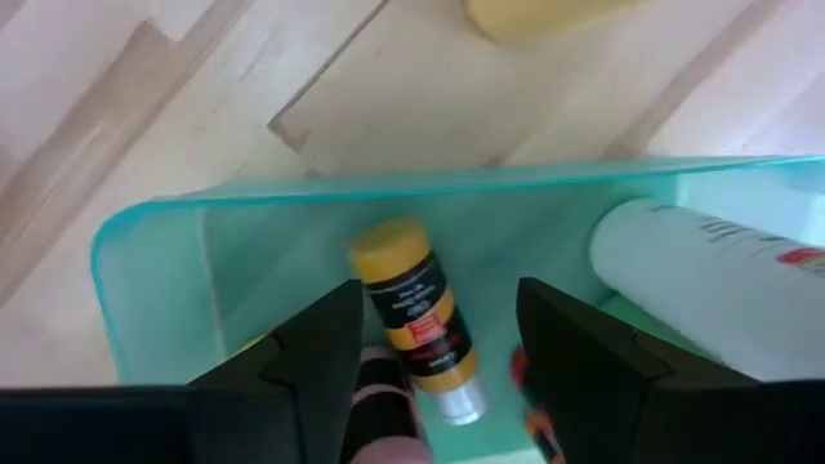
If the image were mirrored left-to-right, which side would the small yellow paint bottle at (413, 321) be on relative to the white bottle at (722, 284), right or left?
right

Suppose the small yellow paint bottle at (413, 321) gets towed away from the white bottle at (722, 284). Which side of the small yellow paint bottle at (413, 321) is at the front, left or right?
left

